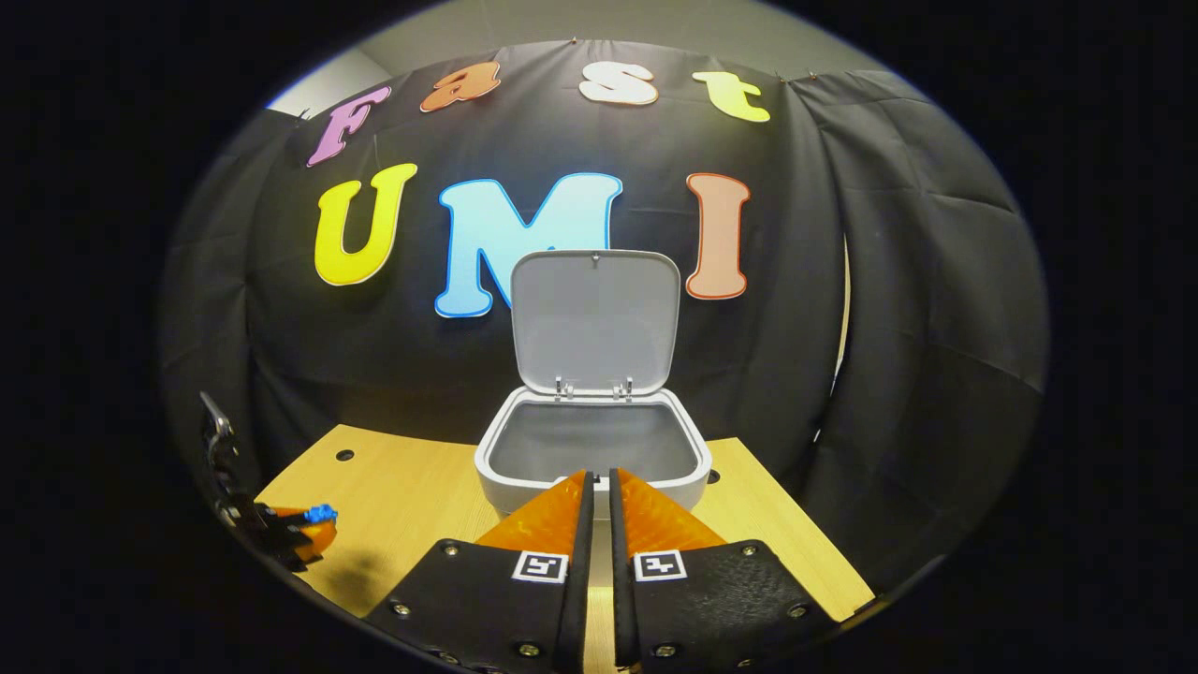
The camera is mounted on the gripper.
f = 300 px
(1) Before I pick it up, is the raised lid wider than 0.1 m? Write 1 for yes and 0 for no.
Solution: 1
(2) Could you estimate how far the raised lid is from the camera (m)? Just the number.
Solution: 0.351
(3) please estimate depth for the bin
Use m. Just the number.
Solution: 0.419
